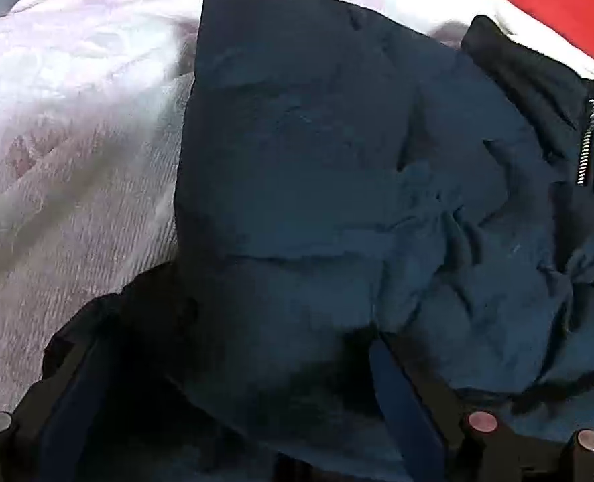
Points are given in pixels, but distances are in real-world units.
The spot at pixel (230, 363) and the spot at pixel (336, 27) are 15.4 centimeters apart.
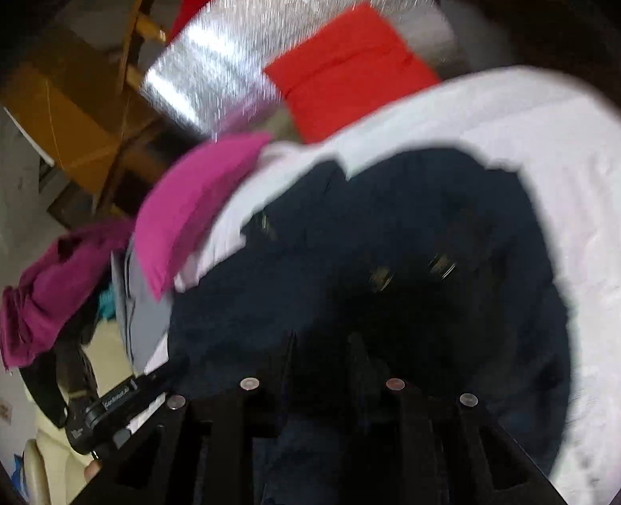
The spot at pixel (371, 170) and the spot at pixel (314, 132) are 36.1 centimeters apart.
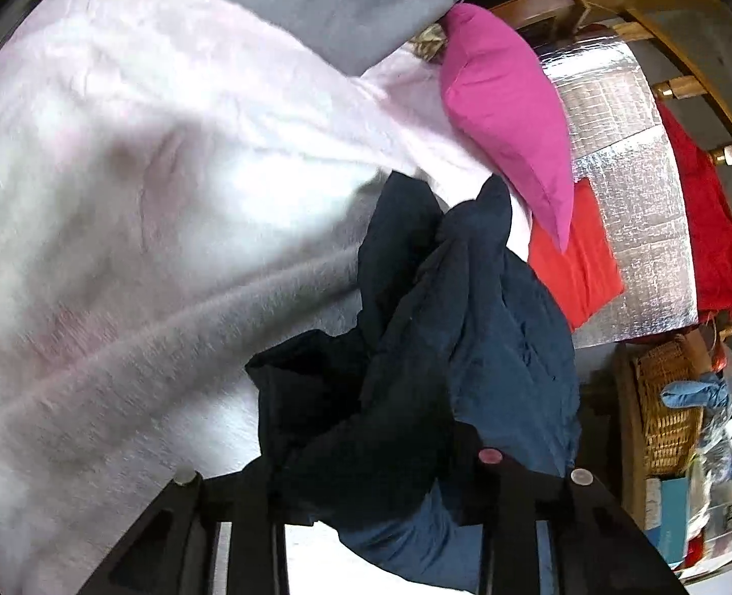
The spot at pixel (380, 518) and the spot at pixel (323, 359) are 7.4 centimeters apart.
